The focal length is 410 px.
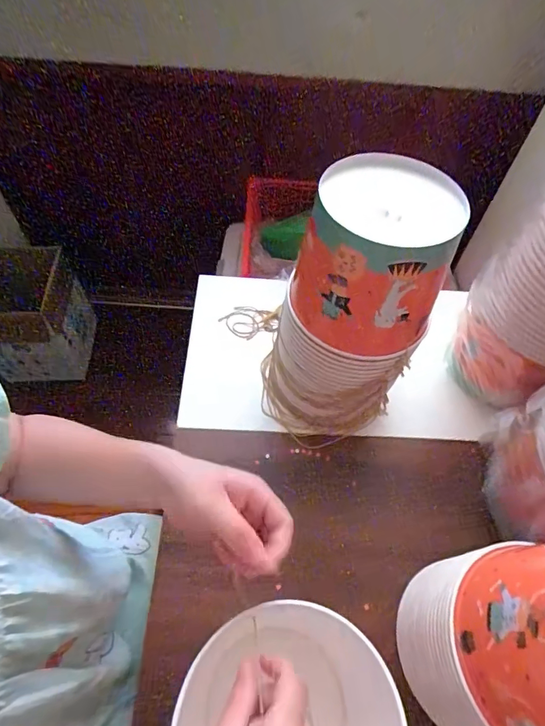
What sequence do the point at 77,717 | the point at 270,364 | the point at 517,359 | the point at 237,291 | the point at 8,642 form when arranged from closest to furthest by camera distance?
the point at 8,642 < the point at 77,717 < the point at 517,359 < the point at 270,364 < the point at 237,291

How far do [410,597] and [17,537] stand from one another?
1.274ft

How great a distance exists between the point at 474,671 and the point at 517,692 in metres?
0.04

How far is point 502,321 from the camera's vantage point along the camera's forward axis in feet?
1.59

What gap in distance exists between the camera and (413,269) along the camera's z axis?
335 mm

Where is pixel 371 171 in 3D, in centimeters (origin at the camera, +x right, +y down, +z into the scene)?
(9.4, -18.2, 38.6)

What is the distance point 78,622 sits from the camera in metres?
0.33

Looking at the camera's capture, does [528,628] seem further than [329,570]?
No

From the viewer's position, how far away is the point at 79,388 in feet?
2.23

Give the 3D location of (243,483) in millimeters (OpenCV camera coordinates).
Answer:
(-22, 90, 304)

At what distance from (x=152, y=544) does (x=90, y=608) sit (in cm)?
19.3

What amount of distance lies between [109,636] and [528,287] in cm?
57.2

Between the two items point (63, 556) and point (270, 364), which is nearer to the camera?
point (63, 556)

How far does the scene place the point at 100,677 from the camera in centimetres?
36.0

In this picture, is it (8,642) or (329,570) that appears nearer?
(8,642)

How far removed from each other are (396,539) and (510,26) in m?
0.96

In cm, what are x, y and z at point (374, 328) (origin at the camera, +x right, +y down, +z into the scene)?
(9.8, -3.4, 39.0)

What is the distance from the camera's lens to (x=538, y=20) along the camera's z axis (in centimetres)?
80.2

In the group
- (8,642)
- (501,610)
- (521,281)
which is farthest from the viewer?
(521,281)

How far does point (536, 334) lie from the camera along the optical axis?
46.0cm

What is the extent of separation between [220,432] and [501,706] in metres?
0.37

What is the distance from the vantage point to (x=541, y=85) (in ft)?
3.04

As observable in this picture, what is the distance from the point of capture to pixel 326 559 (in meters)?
0.47
